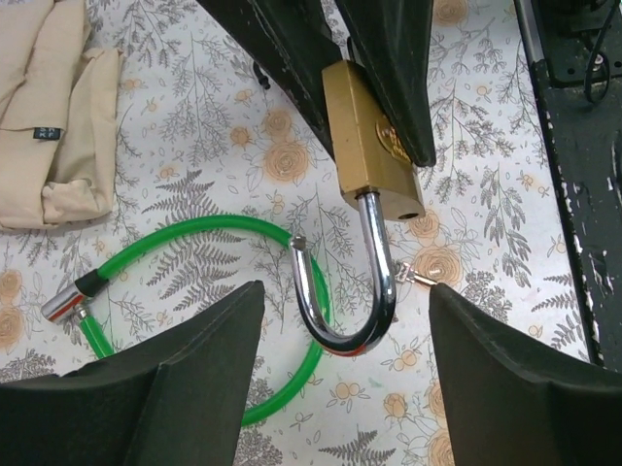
1. Along the direction of approach, how far does the beige garment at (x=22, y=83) lie ahead of the tips? Give it in centimetres. A rough figure will do. Just the number.
30
2. how far r the fingers from the brass padlock
Give it in centimetres. A rough figure will do. Just the number.
5
3. Can you see if the beige garment is left of the fingertips?
yes
